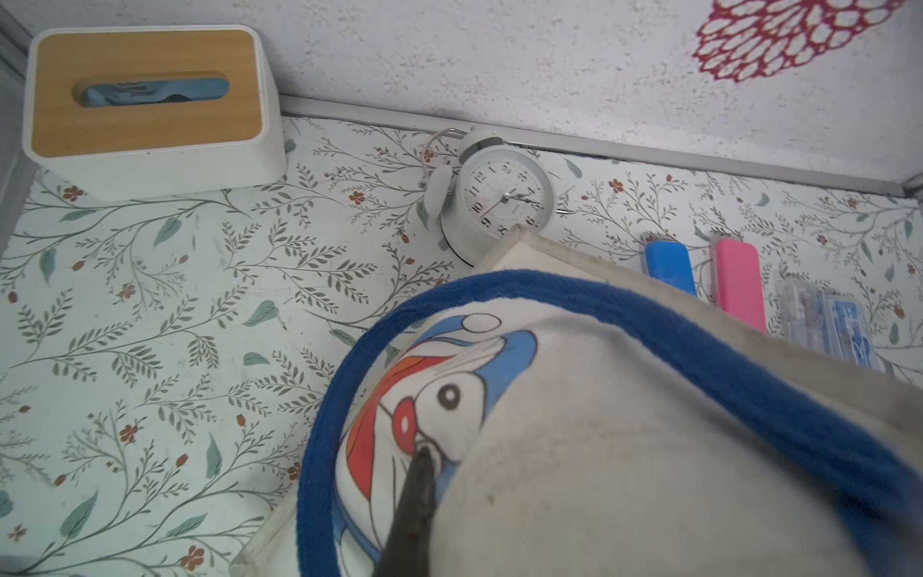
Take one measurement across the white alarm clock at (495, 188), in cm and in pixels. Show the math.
Actual size: about 11.4 cm
Edge pixels: (443, 233), (532, 157)
Size in the image = sqrt((532 - 443)^2 + (233 - 157)^2) = 117 px
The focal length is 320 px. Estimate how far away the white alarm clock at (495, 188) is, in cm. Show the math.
Distance from the camera = focal length * actual size / size in the image = 320 * 11.4 / 117 = 31.2 cm
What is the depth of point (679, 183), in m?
0.413
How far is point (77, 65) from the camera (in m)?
0.269
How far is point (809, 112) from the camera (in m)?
0.401
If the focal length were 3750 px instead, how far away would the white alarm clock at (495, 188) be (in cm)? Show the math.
Distance from the camera = focal length * actual size / size in the image = 3750 * 11.4 / 117 = 365.4 cm
